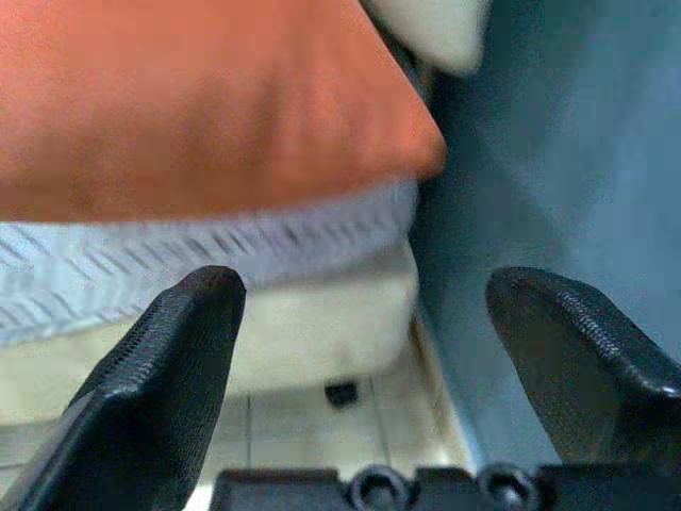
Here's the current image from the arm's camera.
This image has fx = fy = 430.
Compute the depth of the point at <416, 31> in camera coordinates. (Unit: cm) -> 27.2 cm
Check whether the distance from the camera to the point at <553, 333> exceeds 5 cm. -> Yes
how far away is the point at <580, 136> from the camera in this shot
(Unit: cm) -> 28.7 cm
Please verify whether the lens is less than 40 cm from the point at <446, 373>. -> No
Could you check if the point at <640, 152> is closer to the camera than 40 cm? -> Yes
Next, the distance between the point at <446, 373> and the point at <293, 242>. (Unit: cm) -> 31.2 cm
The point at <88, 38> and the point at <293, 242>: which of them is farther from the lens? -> The point at <293, 242>
